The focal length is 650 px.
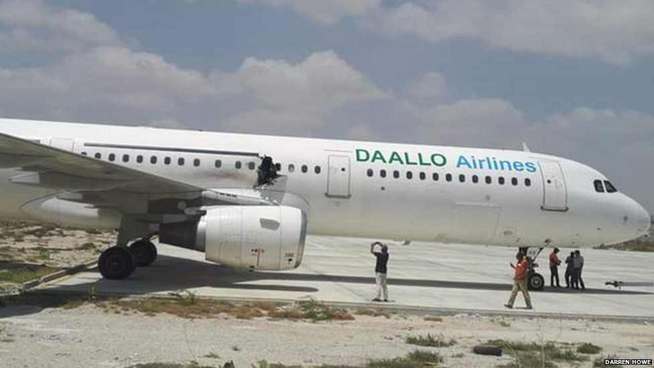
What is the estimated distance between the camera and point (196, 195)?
1552cm

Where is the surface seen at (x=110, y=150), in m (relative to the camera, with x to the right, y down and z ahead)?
(-5.55, -0.86, 16.66)

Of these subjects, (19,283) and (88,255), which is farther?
(88,255)

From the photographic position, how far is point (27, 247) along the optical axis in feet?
81.4

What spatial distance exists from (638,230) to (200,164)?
12.6 m

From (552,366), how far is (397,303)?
19.1 ft

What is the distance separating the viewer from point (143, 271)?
17672 mm

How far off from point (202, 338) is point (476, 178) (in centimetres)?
1067

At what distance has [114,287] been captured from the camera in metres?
14.2

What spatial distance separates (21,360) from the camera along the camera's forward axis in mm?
7582

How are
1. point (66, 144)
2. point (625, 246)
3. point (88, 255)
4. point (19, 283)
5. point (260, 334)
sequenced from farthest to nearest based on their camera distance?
point (625, 246) > point (88, 255) > point (66, 144) > point (19, 283) > point (260, 334)

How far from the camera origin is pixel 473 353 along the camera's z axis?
30.6 ft

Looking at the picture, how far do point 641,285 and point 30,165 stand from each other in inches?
770

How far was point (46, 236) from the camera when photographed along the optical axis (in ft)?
109

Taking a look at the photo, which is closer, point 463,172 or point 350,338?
point 350,338

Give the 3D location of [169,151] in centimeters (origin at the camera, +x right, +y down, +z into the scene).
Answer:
(-409, -84, 1688)

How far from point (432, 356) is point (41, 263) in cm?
1390

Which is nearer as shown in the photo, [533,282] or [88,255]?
[533,282]

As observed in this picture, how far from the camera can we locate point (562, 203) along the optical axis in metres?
18.2

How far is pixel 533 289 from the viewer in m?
18.4

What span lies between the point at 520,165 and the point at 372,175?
4.51m

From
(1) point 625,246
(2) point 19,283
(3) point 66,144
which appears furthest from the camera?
(1) point 625,246

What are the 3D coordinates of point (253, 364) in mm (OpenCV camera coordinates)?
(-891, 2189, 7879)
